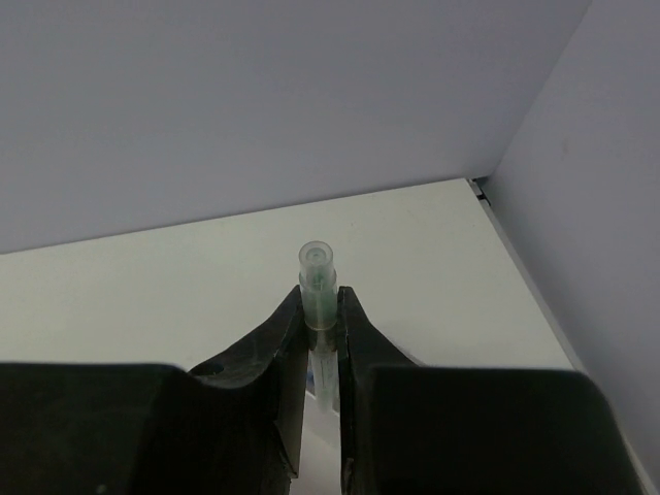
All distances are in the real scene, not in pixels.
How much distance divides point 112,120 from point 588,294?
0.450m

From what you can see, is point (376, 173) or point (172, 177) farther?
point (376, 173)

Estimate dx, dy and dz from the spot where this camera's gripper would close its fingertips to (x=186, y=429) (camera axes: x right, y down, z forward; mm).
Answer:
(-10, 0, -107)

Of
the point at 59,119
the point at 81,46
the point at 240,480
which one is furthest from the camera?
the point at 59,119

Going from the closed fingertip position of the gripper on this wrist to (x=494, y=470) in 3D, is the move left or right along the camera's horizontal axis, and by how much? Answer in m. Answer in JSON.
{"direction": "right", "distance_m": 0.017}

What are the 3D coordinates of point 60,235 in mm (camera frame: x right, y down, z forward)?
(-273, -9, 392)

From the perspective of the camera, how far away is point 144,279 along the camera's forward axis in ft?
1.279

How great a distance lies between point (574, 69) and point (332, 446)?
38.7cm

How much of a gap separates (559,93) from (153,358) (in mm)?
446

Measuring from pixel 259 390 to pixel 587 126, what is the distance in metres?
0.401

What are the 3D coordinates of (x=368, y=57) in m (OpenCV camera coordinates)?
(0.023, -0.148, 0.319)

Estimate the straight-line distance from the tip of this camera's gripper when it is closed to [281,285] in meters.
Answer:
0.256

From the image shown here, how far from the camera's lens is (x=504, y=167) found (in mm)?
485

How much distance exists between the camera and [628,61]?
0.311 metres

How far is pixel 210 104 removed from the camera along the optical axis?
316 millimetres

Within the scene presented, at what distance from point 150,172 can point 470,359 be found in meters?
0.337

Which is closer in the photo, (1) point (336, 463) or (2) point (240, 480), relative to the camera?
(2) point (240, 480)

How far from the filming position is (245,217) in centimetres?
44.0

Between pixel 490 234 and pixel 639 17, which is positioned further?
pixel 490 234

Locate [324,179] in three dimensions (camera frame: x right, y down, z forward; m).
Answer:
(-0.016, -0.069, 0.433)

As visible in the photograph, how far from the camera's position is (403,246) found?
43.7cm

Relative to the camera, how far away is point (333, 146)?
0.394 m

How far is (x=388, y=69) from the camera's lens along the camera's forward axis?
0.333 m

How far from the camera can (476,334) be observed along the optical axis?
38.9 centimetres

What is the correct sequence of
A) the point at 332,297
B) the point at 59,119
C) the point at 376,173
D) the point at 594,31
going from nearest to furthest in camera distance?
the point at 332,297 < the point at 59,119 < the point at 594,31 < the point at 376,173

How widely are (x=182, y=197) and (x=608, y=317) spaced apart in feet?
1.389

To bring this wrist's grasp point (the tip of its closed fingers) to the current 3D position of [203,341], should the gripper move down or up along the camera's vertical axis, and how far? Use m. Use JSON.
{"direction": "down", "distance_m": 0.068}
